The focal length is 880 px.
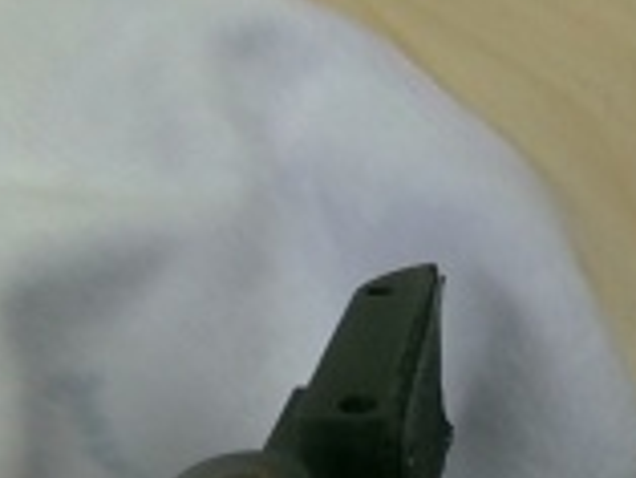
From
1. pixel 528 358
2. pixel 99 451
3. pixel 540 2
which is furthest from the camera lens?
pixel 540 2

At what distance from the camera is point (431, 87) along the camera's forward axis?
0.153 m

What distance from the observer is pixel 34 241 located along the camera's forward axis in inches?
5.65

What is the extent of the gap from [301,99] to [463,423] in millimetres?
67

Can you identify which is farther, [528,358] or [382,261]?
[382,261]

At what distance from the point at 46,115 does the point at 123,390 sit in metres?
0.062

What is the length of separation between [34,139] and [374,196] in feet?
0.222

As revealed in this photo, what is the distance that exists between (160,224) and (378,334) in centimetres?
6.5

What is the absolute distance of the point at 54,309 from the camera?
0.449 ft

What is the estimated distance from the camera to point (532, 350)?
0.333 ft

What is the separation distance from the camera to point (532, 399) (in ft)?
0.322

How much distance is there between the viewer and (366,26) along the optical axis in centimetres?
16.5

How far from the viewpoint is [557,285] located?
0.351 ft

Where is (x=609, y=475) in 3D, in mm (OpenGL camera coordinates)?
(31, -25, -88)

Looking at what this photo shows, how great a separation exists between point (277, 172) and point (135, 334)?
33 mm

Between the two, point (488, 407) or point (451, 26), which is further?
point (451, 26)

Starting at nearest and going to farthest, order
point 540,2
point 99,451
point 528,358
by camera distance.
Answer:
point 528,358 → point 99,451 → point 540,2

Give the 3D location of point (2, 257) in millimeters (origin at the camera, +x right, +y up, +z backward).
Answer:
(-45, -3, -143)

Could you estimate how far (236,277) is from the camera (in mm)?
135

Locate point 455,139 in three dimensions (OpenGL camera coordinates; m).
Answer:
(0.021, 0.015, -0.132)

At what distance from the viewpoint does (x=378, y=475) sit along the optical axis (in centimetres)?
7.1

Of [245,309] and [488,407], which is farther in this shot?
[245,309]
